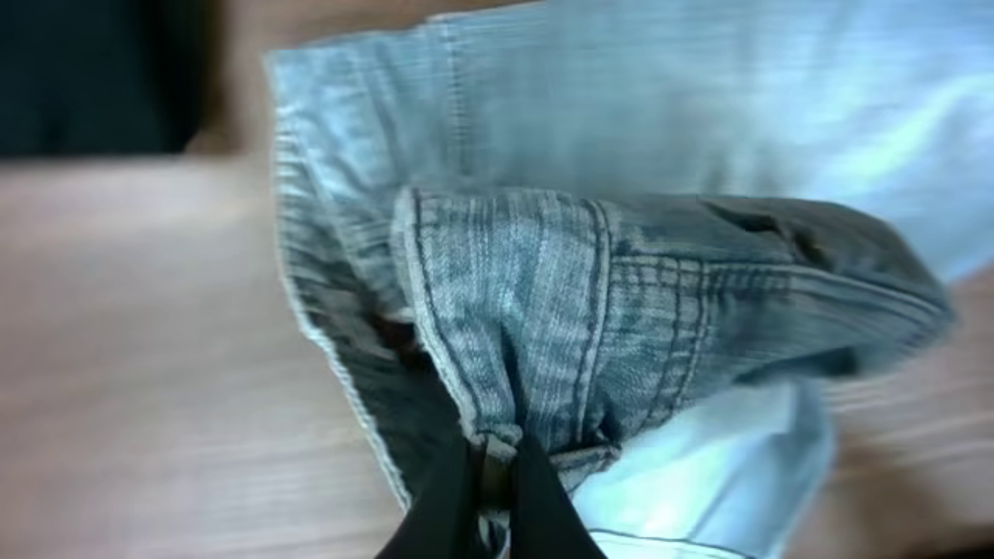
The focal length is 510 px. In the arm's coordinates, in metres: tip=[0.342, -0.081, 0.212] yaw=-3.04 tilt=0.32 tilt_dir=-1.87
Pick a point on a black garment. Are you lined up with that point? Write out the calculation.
Black garment: at (101, 56)
Going straight down, the gripper lands at: (473, 377)
Gap right in the picture ≈ -0.158 m
Gap up in the picture ≈ 0.111 m
Picture right, in the arm's axes = (cos(yaw), sin(yaw)) = (cos(-3.04), sin(-3.04)) = (-0.995, -0.101)
Picture up, in the arm's axes = (-sin(yaw), cos(yaw)) = (0.101, -0.995)
Move = gap right × picture right + gap up × picture up = -0.158 × (-0.995, -0.101) + 0.111 × (0.101, -0.995) = (0.168, -0.094) m
Target = tip + move = (0.342, -0.081) + (0.168, -0.094) = (0.510, -0.175) m
Distance to move = √(0.168² + (-0.094)²) = 0.193 m
Lined up (within 0.02 m)? 0.193 ≥ 0.02, so no
